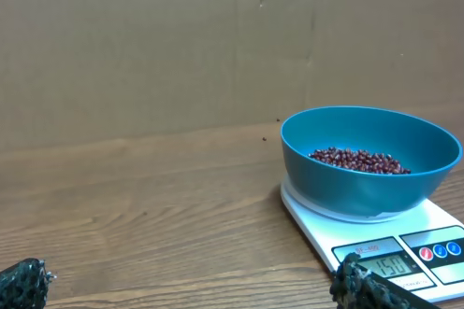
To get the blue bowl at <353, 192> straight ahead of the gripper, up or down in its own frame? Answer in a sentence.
In the tool frame, pointing straight at the blue bowl at <353, 192> requires the gripper to move down.
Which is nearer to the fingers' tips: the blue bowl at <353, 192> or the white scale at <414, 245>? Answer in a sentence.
Considering the blue bowl at <353, 192> and the white scale at <414, 245>, the one nearest the gripper tips turns out to be the blue bowl.
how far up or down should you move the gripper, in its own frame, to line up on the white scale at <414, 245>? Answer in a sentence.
The up/down move of the end effector in its own frame that lines it up with the white scale at <414, 245> is 12.2 cm down.
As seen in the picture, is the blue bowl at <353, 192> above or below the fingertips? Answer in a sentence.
In the picture, the blue bowl at <353, 192> is above the fingertips.
